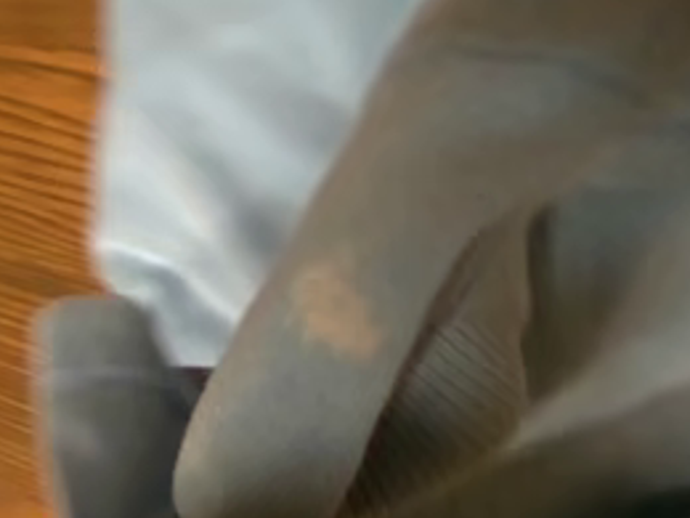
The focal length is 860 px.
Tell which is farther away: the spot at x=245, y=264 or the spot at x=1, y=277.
The spot at x=1, y=277.
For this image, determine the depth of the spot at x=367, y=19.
20.6 cm.
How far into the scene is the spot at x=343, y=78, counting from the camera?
20.6 cm.
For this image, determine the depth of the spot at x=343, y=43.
20.7 cm.
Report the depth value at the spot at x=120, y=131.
21.5 cm.
